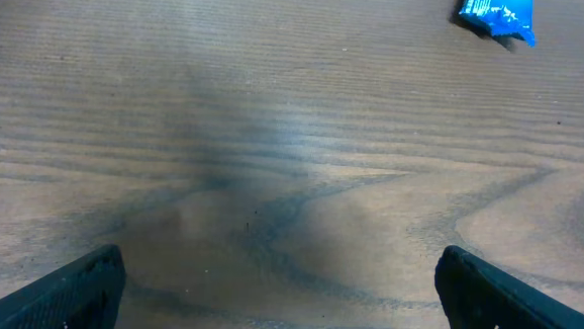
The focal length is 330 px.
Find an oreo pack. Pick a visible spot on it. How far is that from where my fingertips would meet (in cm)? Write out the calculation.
Where the fingertips would meet: at (274, 264), depth ≈ 9.5 cm
Oreo pack: at (496, 8), depth ≈ 26.3 cm
Ahead = object depth − fingertip depth = 26.3 − 9.5 = 16.8 cm
Right of the fingertips ≈ 17.8 cm
Down from the fingertips ≈ -14.6 cm
Distance = √(ahead² + right² + down²) = √(16.8² + 17.8² + (-14.6)²) = 28.5 cm
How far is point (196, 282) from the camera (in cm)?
16.2
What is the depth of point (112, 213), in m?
0.169
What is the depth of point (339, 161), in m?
0.203
